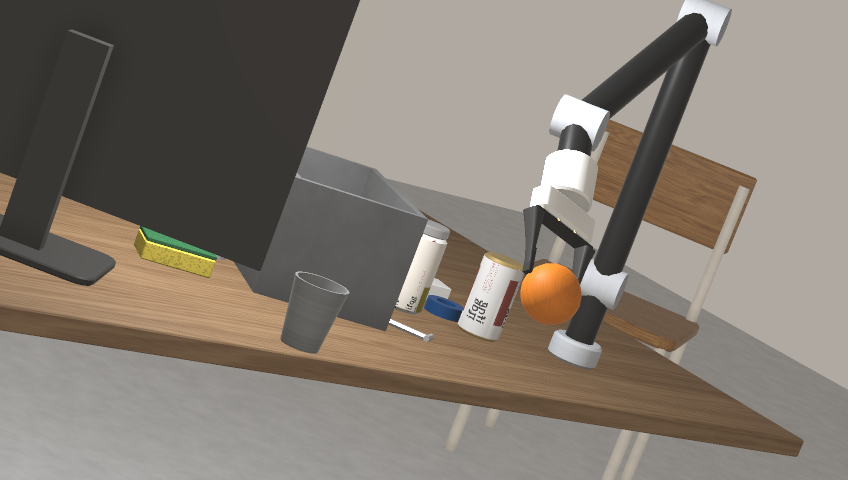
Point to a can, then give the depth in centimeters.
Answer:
[491, 297], 297.7 centimeters

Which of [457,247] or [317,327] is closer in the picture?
[317,327]

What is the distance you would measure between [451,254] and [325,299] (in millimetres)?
1107

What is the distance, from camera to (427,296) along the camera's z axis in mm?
3125

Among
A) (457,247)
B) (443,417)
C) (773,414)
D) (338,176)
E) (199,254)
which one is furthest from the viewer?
(773,414)

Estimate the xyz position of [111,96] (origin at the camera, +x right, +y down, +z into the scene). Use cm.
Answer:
(-38.6, -17.7, 248.2)

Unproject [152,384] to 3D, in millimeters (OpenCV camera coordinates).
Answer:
(-602, 320, 4450)

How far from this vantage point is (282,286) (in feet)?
9.027

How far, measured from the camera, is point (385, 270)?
278.5cm

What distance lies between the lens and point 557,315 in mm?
2600

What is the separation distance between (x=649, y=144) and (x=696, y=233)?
2.046 m

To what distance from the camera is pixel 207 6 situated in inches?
96.76

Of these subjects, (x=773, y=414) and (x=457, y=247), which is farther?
(x=773, y=414)

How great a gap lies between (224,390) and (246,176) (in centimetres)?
218.1

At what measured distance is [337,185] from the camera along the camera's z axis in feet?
9.969

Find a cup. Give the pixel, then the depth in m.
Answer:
[311, 311], 2.512 m

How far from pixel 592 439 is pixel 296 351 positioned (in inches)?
119.54

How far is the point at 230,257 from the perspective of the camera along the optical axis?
2504 millimetres

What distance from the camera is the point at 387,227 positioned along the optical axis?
276.9 centimetres
